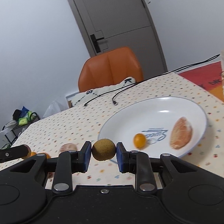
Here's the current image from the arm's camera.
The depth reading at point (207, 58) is 34.2 inches.
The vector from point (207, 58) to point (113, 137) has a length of 40.2 inches.
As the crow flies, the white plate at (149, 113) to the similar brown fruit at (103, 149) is 8.9 inches.
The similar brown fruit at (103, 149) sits 5.0 inches from the camera.
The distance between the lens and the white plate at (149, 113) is 13.0 inches.
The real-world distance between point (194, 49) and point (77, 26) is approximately 50.8 inches.
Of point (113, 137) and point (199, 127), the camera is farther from point (113, 137).
